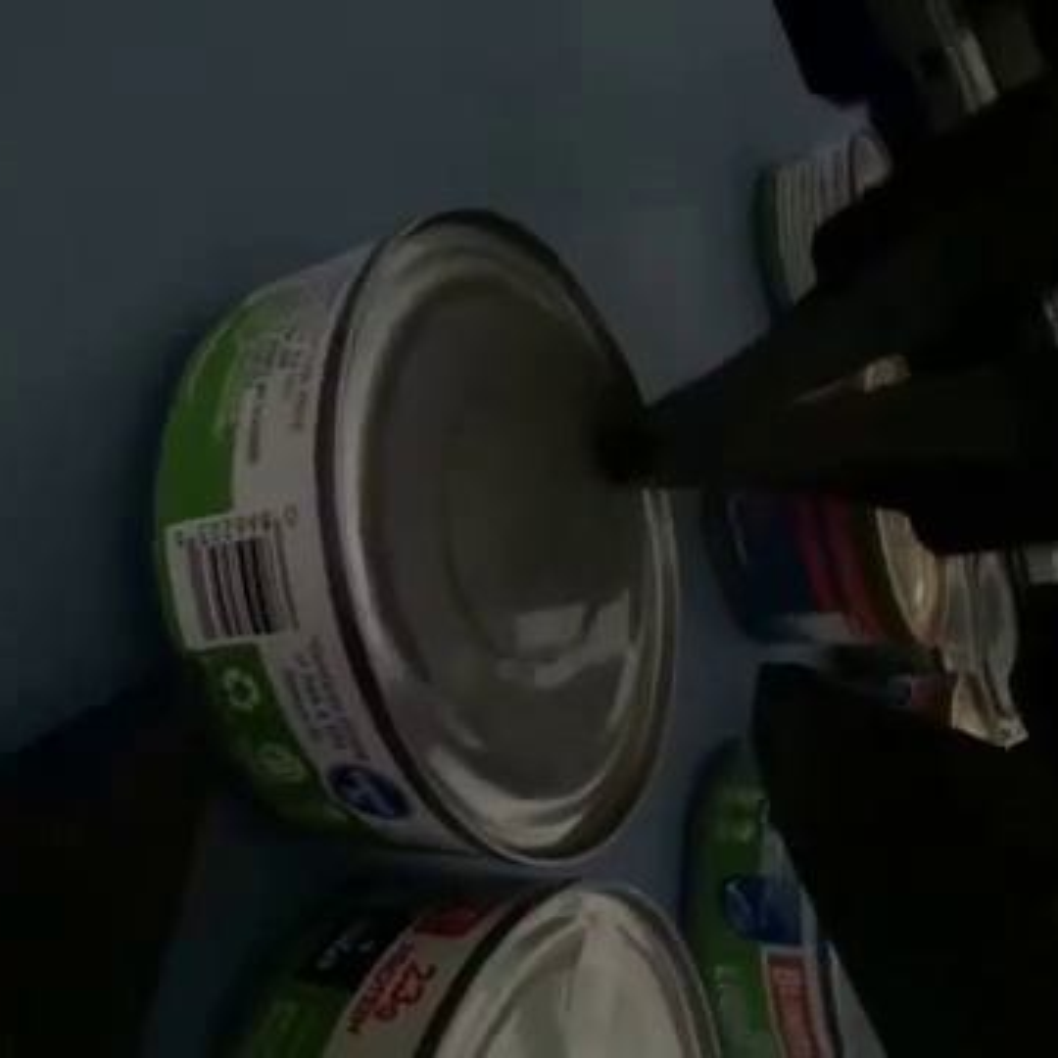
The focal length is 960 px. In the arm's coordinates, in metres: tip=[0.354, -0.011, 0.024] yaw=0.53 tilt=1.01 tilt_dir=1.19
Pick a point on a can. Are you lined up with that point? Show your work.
Can: at (424, 592)
Going straight down, the gripper lands at: (455, 704)
Gap right in the image ≈ -0.005 m
Gap up in the image ≈ 0.013 m
Image right, in the arm's axes = (cos(yaw), sin(yaw)) = (cos(0.53), sin(0.53)) = (0.863, 0.506)
Image up, in the arm's axes = (-sin(yaw), cos(yaw)) = (-0.506, 0.863)
Move = gap right × image right + gap up × image up = -0.005 × (0.863, 0.506) + 0.013 × (-0.506, 0.863) = (-0.011, 0.009) m
Goal = tip + move = (0.354, -0.011) + (-0.011, 0.009) = (0.343, -0.002) m
Distance to move = √((-0.011)² + 0.009²) = 0.014 m
Lined up (within 0.02 m)? 0.014 < 0.02, so yes
